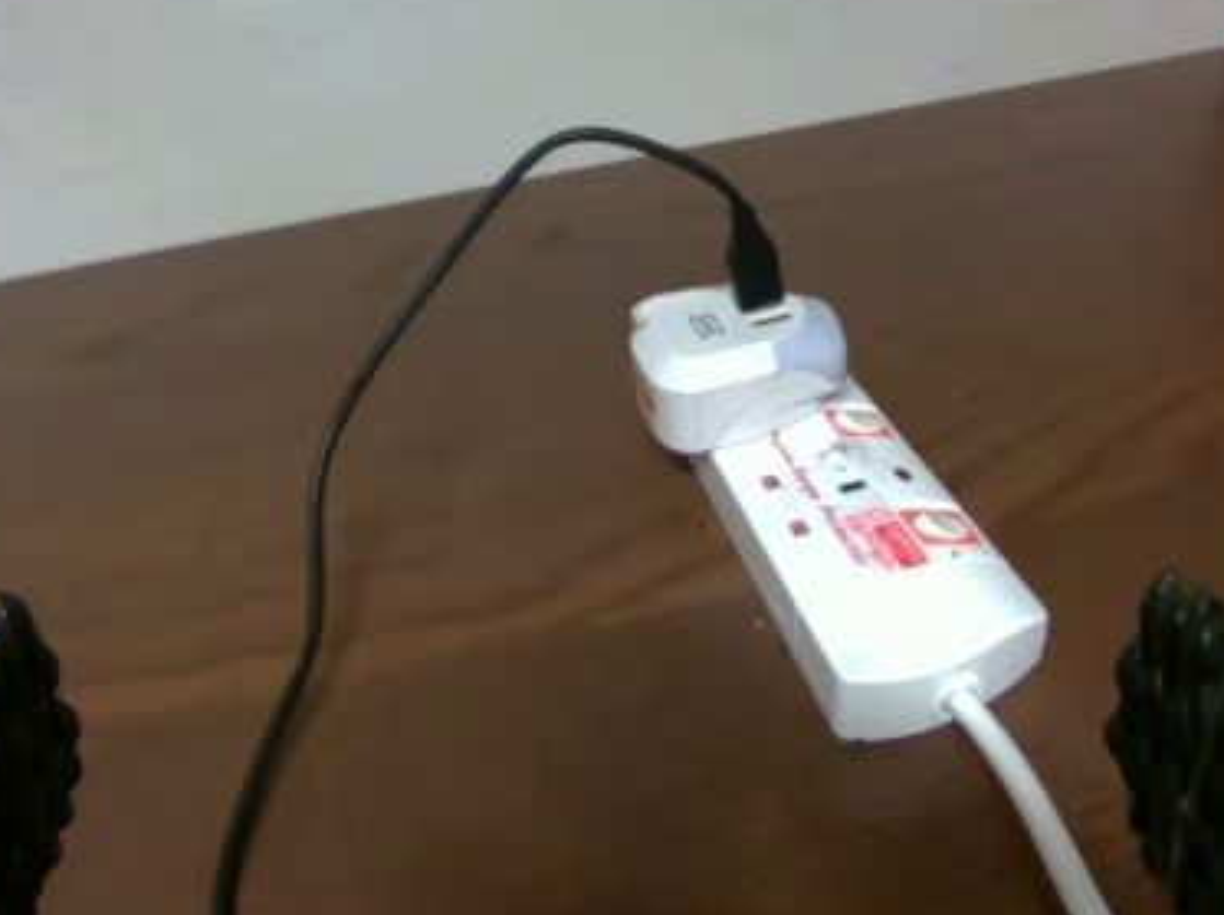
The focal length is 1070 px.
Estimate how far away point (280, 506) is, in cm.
39.4
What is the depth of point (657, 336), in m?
0.35
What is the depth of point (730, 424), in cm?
34.7
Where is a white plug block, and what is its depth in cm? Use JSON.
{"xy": [907, 614], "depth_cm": 28.1}
